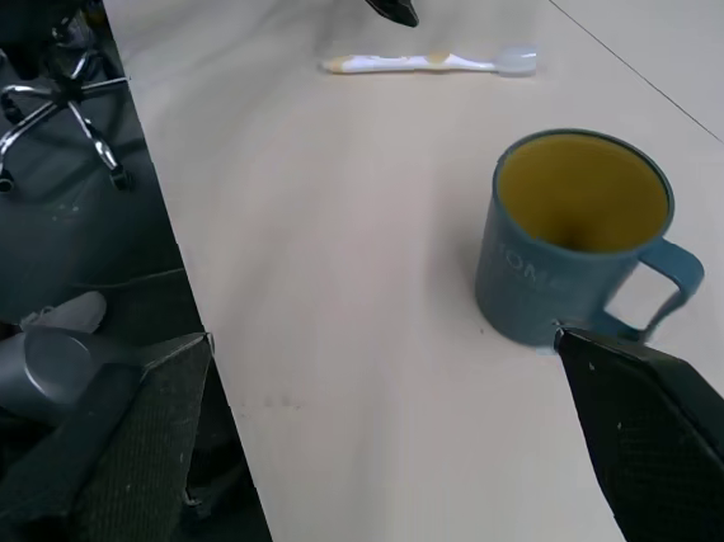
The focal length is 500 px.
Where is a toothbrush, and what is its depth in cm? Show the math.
Pixel: (516, 60)
Edges: (324, 60), (535, 60)
Size in pixels = 535 - 324 = 211 px
Actual size ~ 18.4 cm
Distance = focal length * actual size / size in pixels = 500 * 18.4 / 211 = 43.6 cm
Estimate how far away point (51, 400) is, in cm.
42.8
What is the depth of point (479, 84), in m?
0.428
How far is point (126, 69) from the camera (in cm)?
45.9
